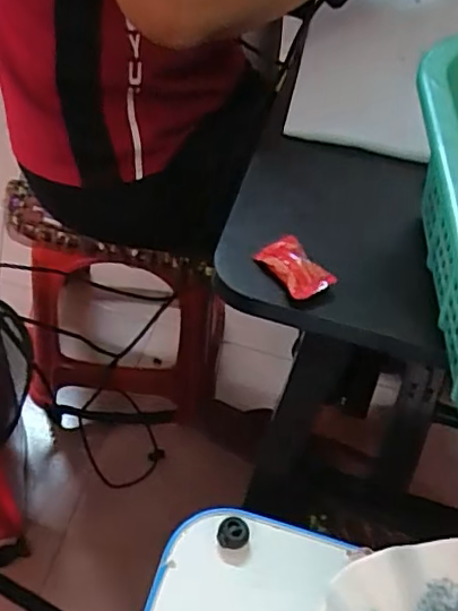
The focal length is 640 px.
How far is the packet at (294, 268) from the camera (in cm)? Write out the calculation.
Opposite edges: (269, 243), (319, 293)
Actual size ≈ 4.2 cm
Size in pixels = √((319 - 269)² + (293 - 243)²) = 71 px
Depth = focal length × actual size / size in pixels = 640 × 4.2 / 71 = 37.9 cm
